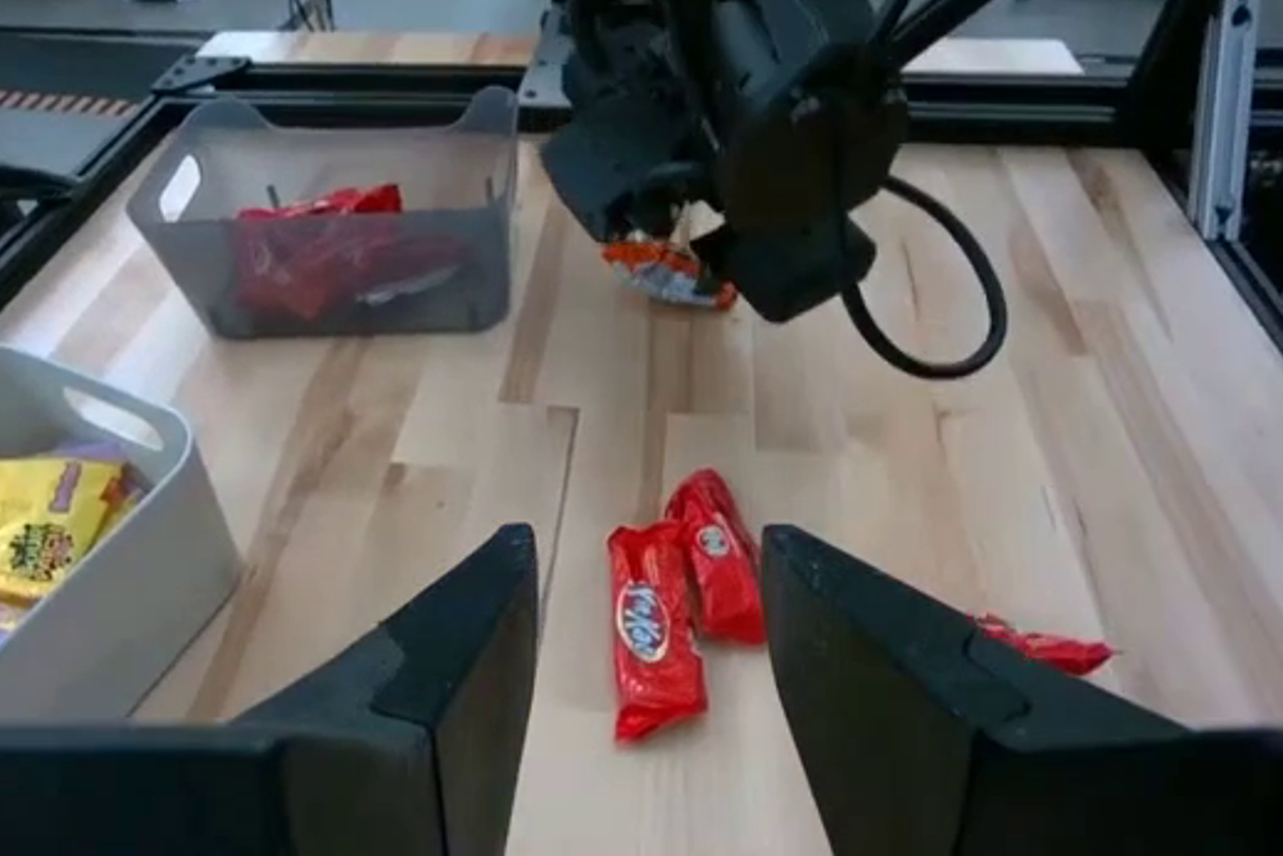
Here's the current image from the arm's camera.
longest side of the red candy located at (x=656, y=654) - 8.1 centimetres
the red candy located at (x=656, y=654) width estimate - 2.8 centimetres
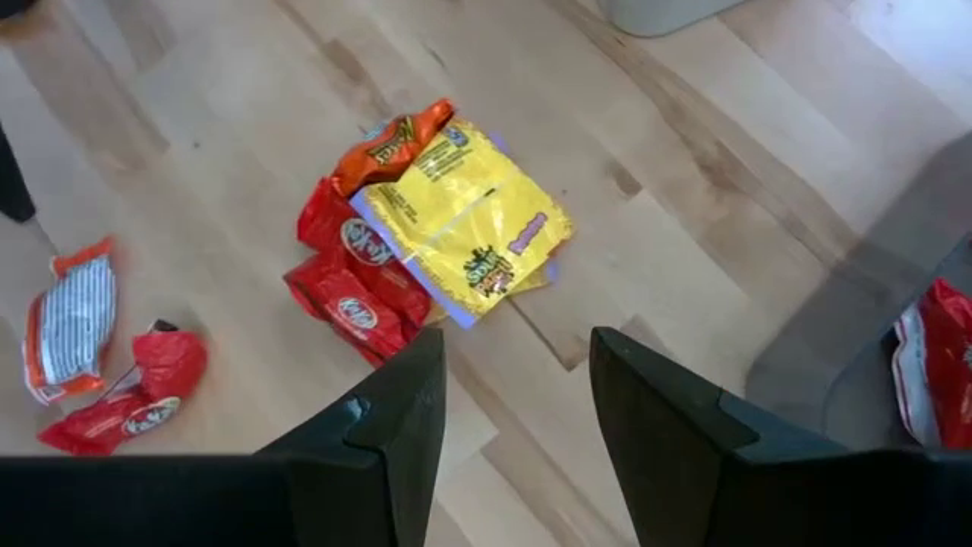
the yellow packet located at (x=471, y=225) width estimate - 7.2 centimetres
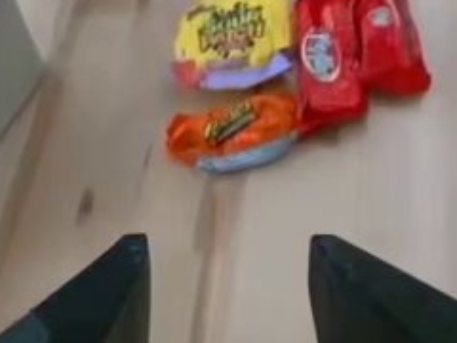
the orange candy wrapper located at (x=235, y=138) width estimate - 3.3 centimetres
